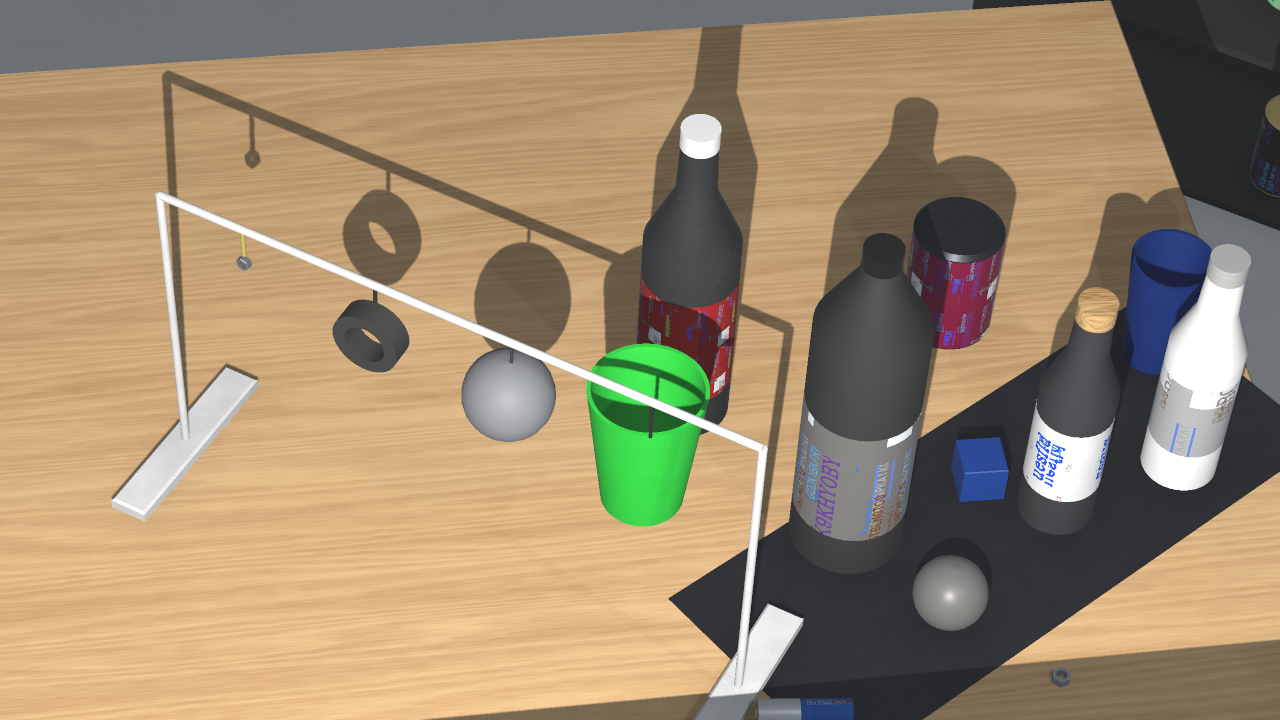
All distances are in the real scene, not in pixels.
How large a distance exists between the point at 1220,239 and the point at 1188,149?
5.71 inches

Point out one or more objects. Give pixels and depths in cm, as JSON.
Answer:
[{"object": "bottle", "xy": [861, 414], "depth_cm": 221.2}]

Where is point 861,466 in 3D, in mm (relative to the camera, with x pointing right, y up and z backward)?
(163, -78, -2254)

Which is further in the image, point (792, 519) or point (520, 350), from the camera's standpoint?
point (792, 519)

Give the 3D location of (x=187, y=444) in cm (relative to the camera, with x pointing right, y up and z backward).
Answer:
(-35.3, -6.6, -239.3)

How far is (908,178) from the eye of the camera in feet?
8.67

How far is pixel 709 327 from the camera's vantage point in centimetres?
234.4

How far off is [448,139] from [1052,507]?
643 mm

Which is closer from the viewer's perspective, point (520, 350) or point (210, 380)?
point (520, 350)

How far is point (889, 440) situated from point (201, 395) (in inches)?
22.21

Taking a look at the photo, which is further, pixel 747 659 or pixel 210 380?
pixel 210 380

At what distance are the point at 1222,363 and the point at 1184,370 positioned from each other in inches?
1.17

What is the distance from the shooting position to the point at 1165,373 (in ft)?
7.71

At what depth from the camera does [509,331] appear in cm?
250.4

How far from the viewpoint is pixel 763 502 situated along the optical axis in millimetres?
2392

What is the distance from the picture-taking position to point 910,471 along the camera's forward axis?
7.539 ft

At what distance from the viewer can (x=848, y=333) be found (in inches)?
85.55

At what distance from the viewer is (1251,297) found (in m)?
3.59
